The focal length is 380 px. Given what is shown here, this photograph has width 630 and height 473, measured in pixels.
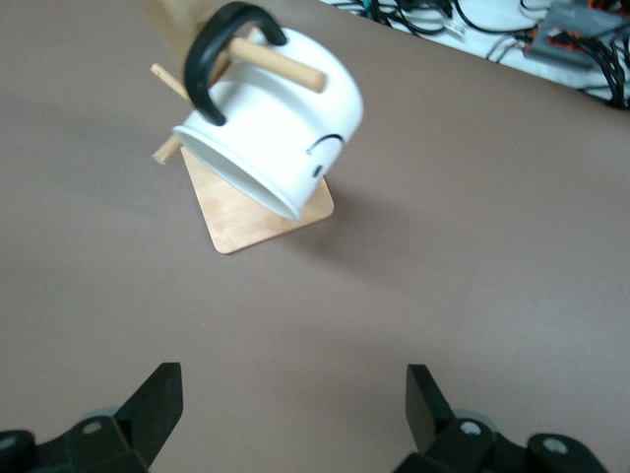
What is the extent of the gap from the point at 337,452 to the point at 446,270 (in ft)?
0.868

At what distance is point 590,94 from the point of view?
0.532 meters

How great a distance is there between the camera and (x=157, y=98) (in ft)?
1.675

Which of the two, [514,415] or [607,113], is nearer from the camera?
[514,415]

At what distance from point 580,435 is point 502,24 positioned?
0.562 m

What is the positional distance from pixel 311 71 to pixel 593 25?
1.720 ft

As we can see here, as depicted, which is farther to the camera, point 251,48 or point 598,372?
point 598,372

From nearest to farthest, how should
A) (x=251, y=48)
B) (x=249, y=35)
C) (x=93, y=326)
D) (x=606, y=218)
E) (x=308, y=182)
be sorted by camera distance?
(x=251, y=48) < (x=249, y=35) < (x=308, y=182) < (x=93, y=326) < (x=606, y=218)

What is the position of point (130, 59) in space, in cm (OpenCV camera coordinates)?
(-25.6, -24.7, 51.6)

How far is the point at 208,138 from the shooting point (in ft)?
0.670

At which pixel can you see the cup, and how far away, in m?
(277,129), 0.208 m

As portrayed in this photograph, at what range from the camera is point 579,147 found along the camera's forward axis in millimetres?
517

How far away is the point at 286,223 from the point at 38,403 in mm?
374

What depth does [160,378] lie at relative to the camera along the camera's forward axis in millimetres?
133

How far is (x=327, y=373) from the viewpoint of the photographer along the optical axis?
475 millimetres

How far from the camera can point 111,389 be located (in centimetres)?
46.6

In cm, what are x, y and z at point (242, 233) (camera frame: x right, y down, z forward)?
(-9.6, -1.0, 48.4)

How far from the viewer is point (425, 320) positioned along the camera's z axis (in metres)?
0.486
